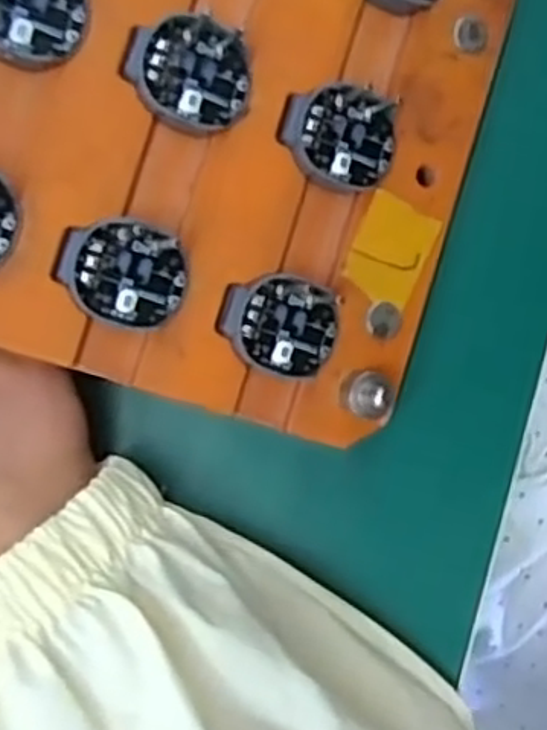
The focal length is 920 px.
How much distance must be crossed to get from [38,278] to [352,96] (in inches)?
3.51

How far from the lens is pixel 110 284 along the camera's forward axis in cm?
22.1

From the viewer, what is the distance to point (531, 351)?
0.954 feet

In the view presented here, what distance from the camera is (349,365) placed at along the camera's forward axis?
0.785ft

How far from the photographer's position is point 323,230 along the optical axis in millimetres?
237

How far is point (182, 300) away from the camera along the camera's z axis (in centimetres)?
22.6

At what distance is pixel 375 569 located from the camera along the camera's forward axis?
0.27 m

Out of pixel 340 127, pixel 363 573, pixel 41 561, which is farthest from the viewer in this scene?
pixel 363 573

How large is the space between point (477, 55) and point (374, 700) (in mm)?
171

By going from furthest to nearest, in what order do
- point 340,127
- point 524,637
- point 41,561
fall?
point 524,637 > point 340,127 > point 41,561

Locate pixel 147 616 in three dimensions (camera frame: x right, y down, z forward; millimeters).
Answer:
(-28, 57, 214)

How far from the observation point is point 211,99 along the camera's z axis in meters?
0.22

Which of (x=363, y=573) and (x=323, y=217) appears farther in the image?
(x=363, y=573)

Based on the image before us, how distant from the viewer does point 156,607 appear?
0.22 metres

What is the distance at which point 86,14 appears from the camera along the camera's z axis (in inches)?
8.51

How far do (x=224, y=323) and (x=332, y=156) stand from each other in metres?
0.05

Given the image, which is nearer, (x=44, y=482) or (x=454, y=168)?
(x=44, y=482)

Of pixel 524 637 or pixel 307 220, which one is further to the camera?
pixel 524 637

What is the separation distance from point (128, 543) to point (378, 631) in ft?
0.24

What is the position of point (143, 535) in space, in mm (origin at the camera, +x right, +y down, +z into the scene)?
(-31, 41, 226)

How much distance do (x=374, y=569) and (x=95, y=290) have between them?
0.11 m

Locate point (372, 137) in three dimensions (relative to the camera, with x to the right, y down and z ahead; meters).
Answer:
(0.026, -0.058, 0.235)

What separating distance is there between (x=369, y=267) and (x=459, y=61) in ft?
0.20
